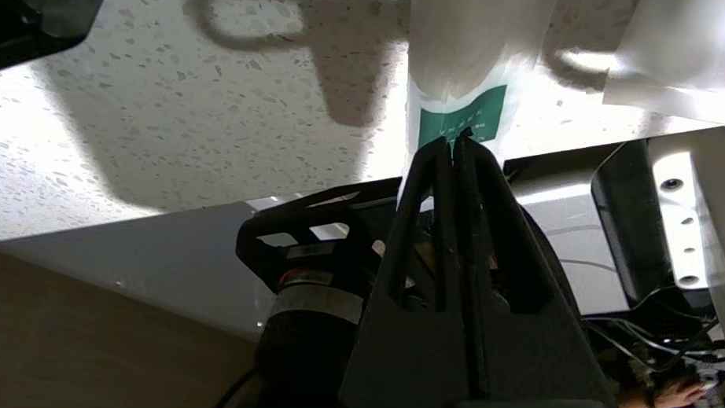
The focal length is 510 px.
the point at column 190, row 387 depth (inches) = 62
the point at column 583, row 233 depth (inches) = 11
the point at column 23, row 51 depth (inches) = 3
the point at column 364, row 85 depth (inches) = 6
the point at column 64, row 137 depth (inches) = 8
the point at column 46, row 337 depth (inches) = 50
